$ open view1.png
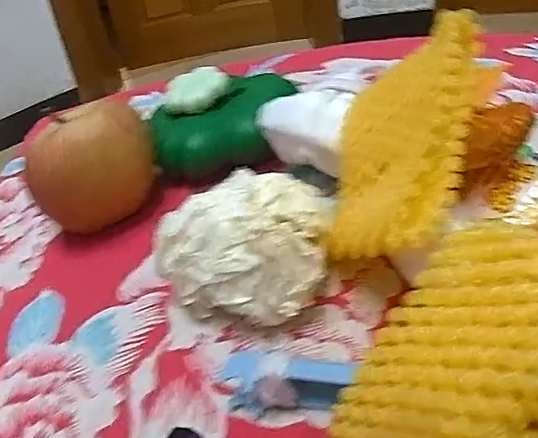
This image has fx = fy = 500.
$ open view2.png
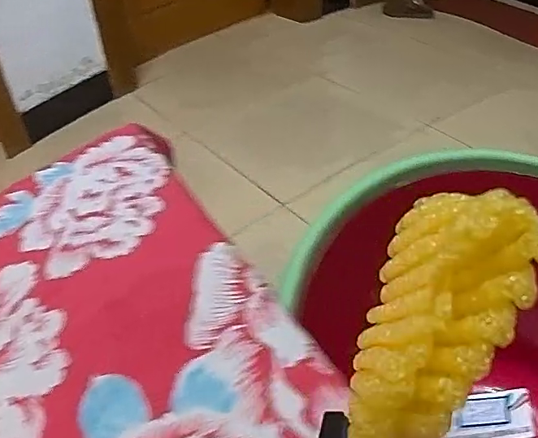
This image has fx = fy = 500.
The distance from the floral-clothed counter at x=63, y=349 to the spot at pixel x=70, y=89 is 1.667 m.
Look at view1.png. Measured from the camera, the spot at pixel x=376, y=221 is 0.150 m away.
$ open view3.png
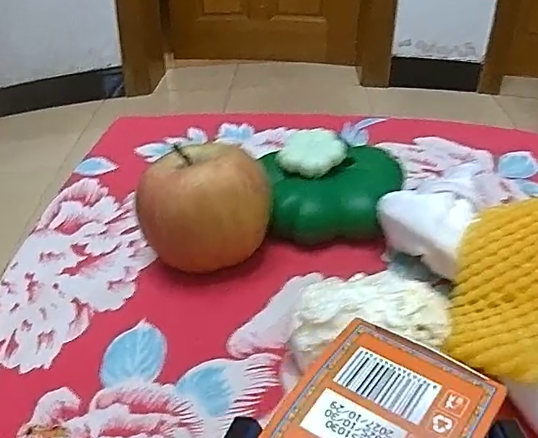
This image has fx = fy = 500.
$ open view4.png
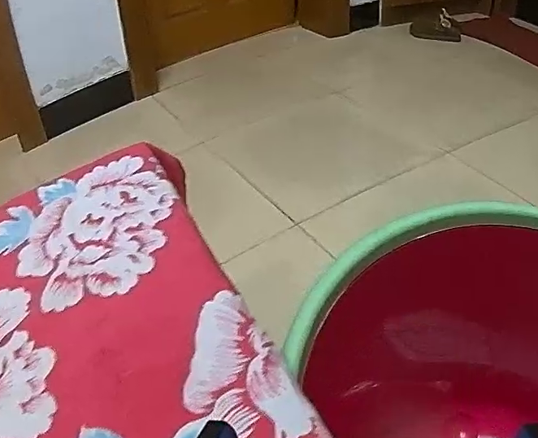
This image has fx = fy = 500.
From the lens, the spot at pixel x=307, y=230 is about 1.136 m away.
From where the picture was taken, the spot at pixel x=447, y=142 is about 1.370 m away.
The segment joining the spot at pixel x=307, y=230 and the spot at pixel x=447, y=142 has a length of 0.543 m.
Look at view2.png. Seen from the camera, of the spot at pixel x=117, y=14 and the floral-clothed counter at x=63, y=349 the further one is the spot at pixel x=117, y=14.
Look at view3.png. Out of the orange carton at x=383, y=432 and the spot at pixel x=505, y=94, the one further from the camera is the spot at pixel x=505, y=94.
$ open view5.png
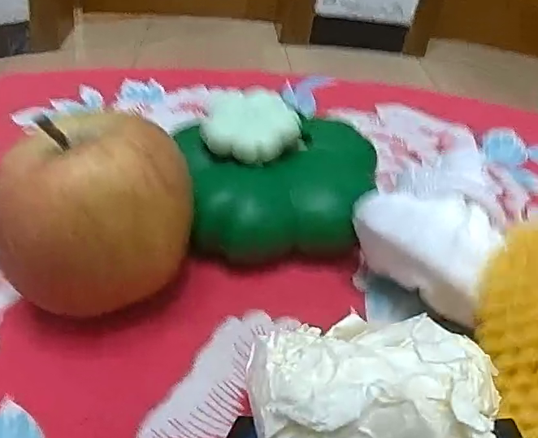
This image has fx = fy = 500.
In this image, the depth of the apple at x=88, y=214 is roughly 0.133 m.
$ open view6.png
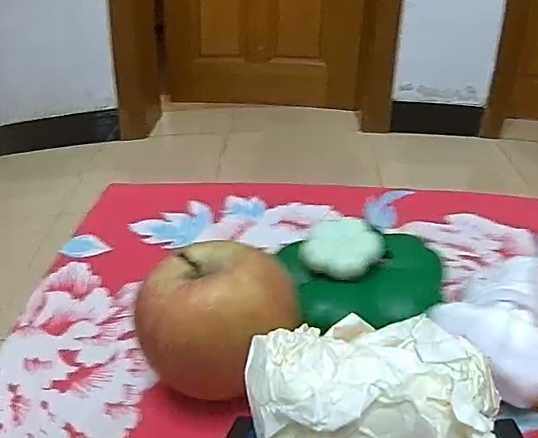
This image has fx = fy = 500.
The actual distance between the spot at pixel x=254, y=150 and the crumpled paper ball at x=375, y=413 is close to 1.623 m.
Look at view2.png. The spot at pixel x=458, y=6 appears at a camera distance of 2.182 m.
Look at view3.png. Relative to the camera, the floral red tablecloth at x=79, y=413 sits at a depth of 0.202 m.
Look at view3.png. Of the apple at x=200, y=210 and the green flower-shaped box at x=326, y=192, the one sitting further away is the green flower-shaped box.
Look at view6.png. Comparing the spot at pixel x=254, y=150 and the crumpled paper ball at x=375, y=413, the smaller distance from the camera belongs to the crumpled paper ball at x=375, y=413.
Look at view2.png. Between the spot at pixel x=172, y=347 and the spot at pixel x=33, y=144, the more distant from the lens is the spot at pixel x=33, y=144.
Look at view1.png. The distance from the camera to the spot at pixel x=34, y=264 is 0.252 m.
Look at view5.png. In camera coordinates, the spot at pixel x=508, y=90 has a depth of 1.698 m.
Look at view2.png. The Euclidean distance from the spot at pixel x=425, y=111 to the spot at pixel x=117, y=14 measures 1.122 m.
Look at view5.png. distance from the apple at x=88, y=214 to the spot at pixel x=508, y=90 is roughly 1.887 m
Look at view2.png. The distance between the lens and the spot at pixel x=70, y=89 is 1.674 m.
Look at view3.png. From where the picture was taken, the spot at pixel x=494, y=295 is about 0.192 m away.
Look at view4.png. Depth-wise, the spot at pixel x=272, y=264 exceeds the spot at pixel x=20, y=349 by 0.838 m.
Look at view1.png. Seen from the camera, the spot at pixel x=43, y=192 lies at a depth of 0.228 m.
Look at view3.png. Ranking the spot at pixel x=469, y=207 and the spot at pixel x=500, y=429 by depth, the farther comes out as the spot at pixel x=469, y=207.
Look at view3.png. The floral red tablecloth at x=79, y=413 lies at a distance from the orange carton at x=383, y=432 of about 0.158 m.
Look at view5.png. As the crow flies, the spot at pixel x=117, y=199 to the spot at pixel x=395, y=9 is 1.754 m.
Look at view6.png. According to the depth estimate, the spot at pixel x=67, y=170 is 1.671 m from the camera.
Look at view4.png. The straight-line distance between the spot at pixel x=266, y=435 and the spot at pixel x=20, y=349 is 0.140 m.
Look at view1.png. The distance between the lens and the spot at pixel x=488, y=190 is 0.181 m.
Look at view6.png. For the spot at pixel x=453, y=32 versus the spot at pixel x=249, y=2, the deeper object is the spot at pixel x=249, y=2.
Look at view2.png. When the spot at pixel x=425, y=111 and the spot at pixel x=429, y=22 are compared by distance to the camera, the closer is the spot at pixel x=425, y=111.
